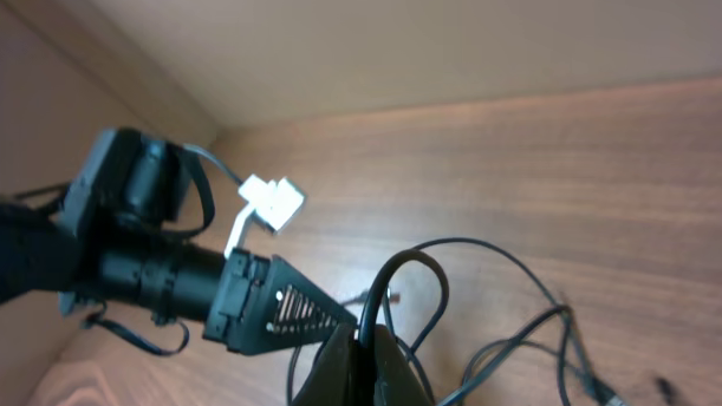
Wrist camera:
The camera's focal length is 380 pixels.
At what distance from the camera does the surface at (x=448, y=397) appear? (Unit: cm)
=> 34.0
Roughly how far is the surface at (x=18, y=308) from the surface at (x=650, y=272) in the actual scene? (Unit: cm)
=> 93.2
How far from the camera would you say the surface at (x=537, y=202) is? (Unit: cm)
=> 40.5
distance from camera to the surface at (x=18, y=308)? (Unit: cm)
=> 67.8
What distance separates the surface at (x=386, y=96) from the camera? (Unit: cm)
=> 62.0
